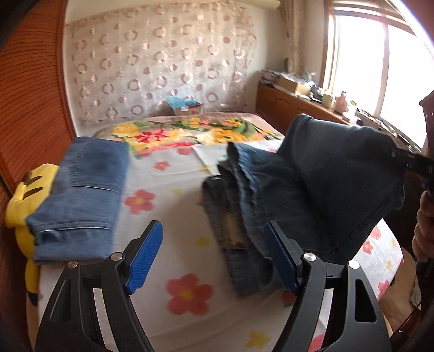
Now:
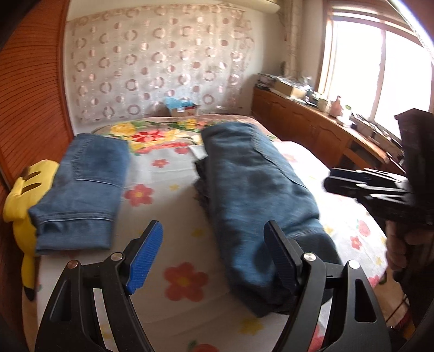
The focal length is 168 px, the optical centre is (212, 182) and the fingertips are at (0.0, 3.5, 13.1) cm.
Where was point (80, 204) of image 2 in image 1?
[77, 212]
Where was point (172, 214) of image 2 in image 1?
[174, 220]
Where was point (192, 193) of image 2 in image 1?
[195, 198]
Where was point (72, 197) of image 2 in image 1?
[69, 205]
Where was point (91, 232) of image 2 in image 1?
[89, 242]
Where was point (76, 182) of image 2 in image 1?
[73, 188]
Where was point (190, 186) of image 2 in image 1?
[193, 191]
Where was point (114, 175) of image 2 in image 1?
[112, 180]
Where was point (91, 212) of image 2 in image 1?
[88, 221]
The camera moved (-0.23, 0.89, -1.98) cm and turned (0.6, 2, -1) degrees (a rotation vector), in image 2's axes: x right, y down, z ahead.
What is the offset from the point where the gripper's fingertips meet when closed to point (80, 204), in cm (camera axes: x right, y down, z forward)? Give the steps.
Match in image 1: (77, 212)
Lens distortion: too large to triangulate
Depth ≈ 19.5 cm
Right of the camera ≈ -19.9 cm
Down from the camera ≈ 3.2 cm
Offset = (right, down, depth) - fingertips = (-19.9, 3.2, 19.5) - (0.0, 3.5, 13.1) = (-19.9, -0.3, 6.4) cm
Between the fingers? no
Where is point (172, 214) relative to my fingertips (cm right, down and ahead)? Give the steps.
Match in image 1: (174, 220)
Lens distortion: small
Corrected for the turn = (174, 220) rotated by (-0.6, -2, 1) degrees = (167, 221)
Parallax in y = 221 - 214 = 7 px, too small to triangulate
Depth ≈ 25.8 cm
Right of the camera ≈ -6.3 cm
Down from the camera ≈ 5.0 cm
Offset = (right, down, depth) - fingertips = (-6.3, 5.0, 25.8) - (0.0, 3.5, 13.1) = (-6.3, 1.5, 12.7) cm
Between the fingers? no
